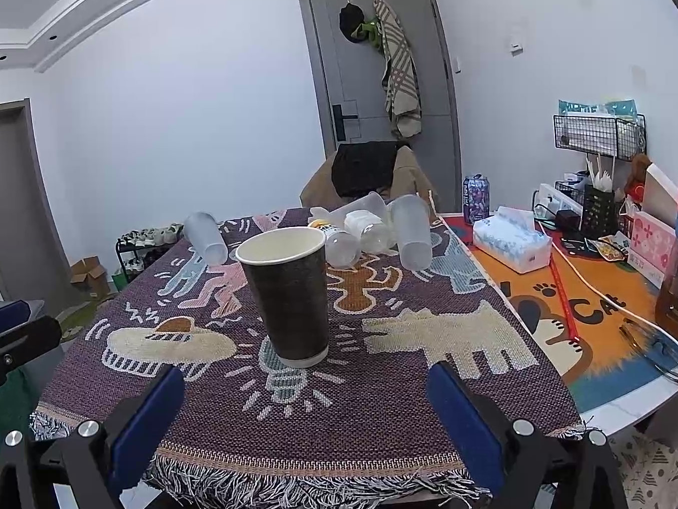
Prompt: Leave the rightmost of the two items and take the other. Which one gets taken, the tissue pack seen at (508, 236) or the bottle seen at (342, 245)? Answer in JSON.
Response: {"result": "the bottle"}

Prompt: From the camera's view, which side of the black paper cup should I push, left or right, to slide it toward the tissue pack? Answer in JSON.
Response: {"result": "left"}

